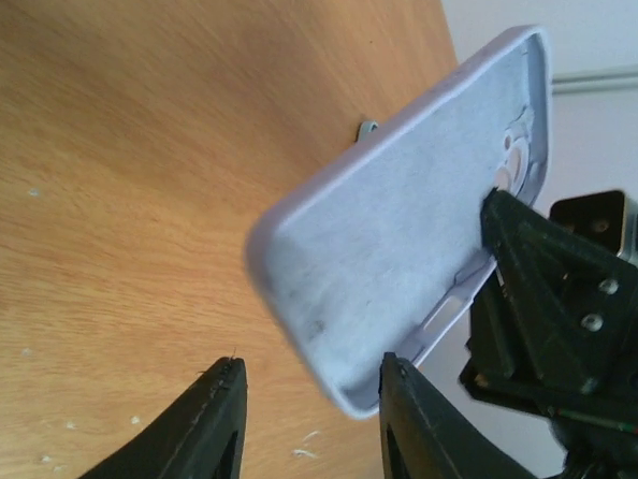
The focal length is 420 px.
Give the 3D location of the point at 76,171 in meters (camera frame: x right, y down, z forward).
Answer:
(-0.100, -0.028, 0.169)

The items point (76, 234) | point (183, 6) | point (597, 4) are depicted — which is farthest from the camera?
point (597, 4)

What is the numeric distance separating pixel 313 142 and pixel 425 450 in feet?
0.959

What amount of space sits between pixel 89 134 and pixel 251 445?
22.8 cm

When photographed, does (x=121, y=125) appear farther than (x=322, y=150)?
No

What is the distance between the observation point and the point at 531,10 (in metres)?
0.625

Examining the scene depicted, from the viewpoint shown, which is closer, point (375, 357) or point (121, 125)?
point (375, 357)

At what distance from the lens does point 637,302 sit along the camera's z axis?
0.173m

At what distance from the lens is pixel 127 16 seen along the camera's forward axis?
18.4 cm

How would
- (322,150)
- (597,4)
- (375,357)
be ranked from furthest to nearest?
(597,4), (322,150), (375,357)

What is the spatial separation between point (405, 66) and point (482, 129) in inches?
16.16

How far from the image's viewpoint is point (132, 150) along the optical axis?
192 mm

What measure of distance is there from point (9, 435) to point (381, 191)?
164 millimetres

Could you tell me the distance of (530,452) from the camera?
631 millimetres

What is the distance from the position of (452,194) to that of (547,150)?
72 mm

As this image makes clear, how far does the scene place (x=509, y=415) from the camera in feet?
2.145

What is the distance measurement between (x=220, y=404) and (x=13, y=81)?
0.475ft

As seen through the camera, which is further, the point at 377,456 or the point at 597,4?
the point at 597,4

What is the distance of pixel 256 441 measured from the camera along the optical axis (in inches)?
11.68

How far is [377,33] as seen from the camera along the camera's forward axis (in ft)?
1.429

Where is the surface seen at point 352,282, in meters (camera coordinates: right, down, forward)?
(0.009, 0.012, 0.118)

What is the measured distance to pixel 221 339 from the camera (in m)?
0.257

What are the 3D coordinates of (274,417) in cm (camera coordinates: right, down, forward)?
(-3.3, 13.3, 31.6)
